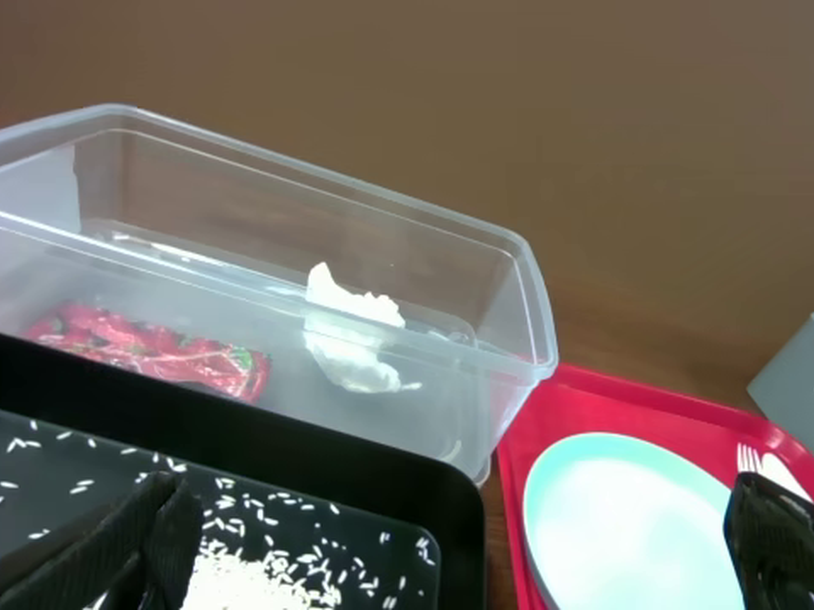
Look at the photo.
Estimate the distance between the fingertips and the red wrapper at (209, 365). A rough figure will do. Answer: 11 inches
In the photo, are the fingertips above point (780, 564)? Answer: yes
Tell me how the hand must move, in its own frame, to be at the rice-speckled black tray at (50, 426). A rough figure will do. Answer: left by 8 inches, down by 4 inches and forward by 6 inches
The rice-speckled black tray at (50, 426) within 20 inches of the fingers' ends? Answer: yes
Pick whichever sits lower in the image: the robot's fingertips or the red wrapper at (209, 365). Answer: the robot's fingertips
